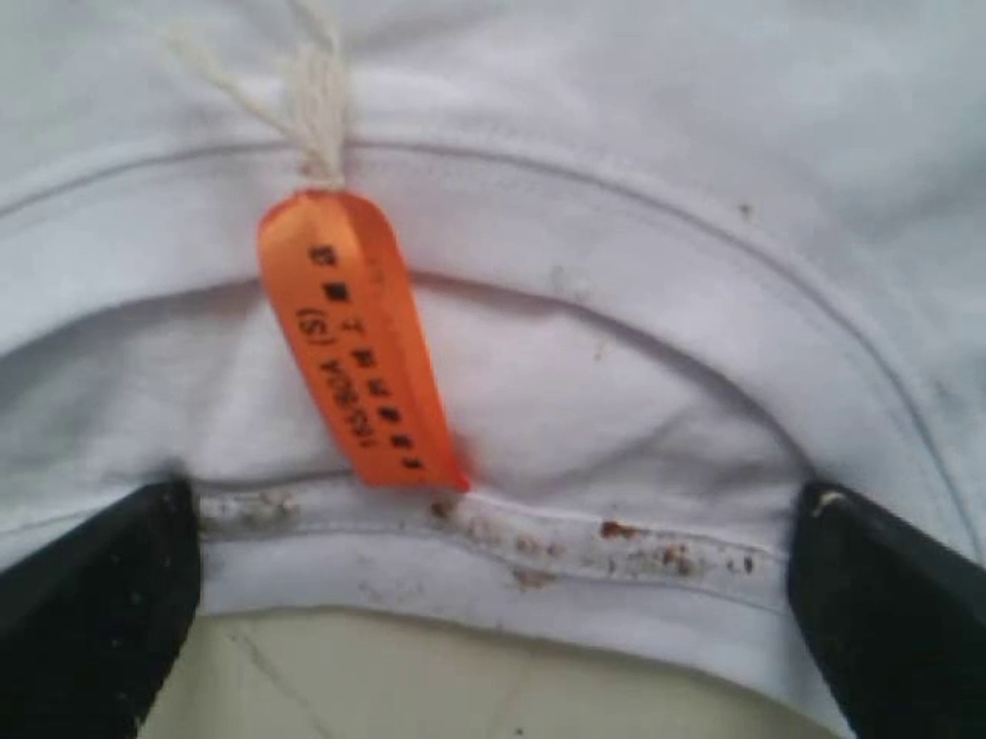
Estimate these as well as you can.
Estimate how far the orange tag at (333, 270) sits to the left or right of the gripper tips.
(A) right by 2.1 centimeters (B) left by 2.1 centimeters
(B)
